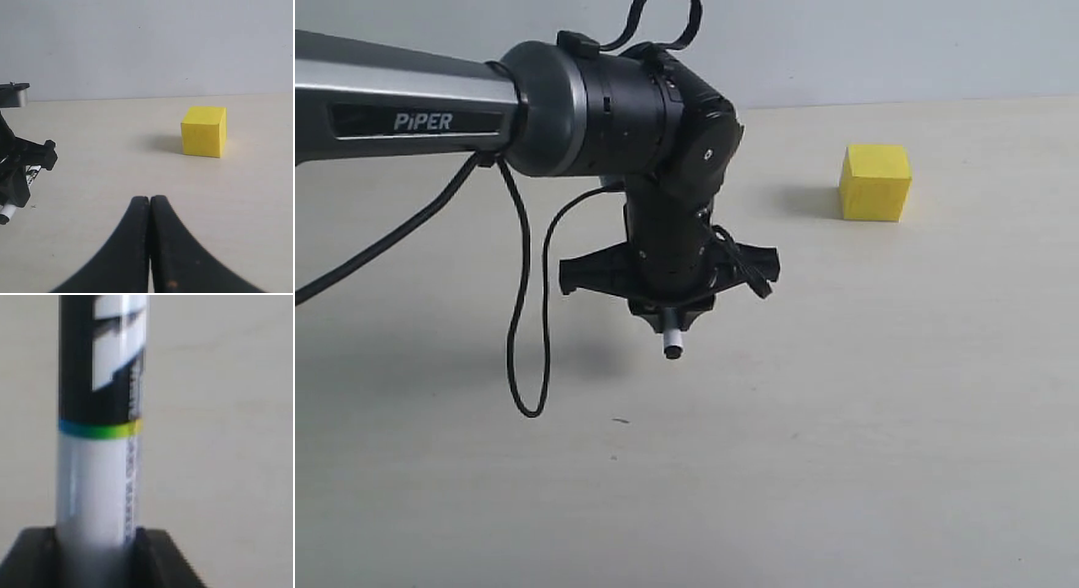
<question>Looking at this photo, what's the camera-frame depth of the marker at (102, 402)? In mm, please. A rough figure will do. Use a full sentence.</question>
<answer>The distance between the lens and the marker at (102, 402) is 94 mm.</answer>
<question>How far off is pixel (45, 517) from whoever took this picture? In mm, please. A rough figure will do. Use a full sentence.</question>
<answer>Pixel (45, 517) appears at a camera distance of 156 mm.</answer>
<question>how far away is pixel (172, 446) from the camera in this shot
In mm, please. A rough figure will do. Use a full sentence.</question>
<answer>Pixel (172, 446) appears at a camera distance of 155 mm.</answer>
